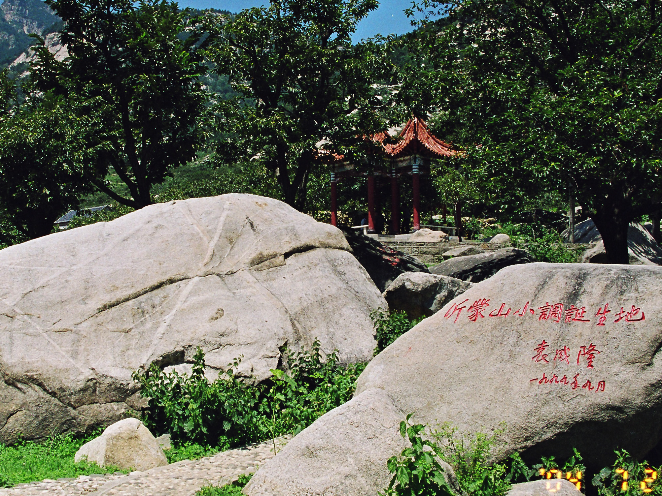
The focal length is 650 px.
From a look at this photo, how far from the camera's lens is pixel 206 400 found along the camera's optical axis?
8042 mm

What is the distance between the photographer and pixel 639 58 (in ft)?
49.1

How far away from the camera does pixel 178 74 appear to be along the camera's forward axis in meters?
16.7

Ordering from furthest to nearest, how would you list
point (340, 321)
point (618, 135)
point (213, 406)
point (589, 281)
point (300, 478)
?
point (618, 135), point (340, 321), point (213, 406), point (589, 281), point (300, 478)

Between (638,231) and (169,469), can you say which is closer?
(169,469)

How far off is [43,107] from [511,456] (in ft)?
47.7

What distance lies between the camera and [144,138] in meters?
17.2

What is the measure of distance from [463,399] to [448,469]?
38.0 inches

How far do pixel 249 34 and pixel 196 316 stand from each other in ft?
30.3

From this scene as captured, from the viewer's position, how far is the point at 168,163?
18029 mm

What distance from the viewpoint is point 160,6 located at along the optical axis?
17364 mm

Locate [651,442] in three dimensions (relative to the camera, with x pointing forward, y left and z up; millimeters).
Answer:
(6603, -3133, -1896)

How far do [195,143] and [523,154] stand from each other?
8.76m

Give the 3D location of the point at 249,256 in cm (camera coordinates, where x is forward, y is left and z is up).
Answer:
(1053, 134, -14)

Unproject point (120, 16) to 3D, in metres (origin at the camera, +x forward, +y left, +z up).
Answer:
(17.25, 5.76, 6.36)

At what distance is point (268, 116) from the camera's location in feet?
52.3

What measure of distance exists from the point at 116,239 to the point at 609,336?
23.3ft

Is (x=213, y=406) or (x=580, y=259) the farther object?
(x=580, y=259)

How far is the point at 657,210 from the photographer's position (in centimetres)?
1510

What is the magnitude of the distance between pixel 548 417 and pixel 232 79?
13.2 metres

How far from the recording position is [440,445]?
6.44 meters

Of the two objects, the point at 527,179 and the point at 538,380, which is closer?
the point at 538,380

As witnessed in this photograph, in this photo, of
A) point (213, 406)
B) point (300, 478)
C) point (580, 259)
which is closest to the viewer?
point (300, 478)
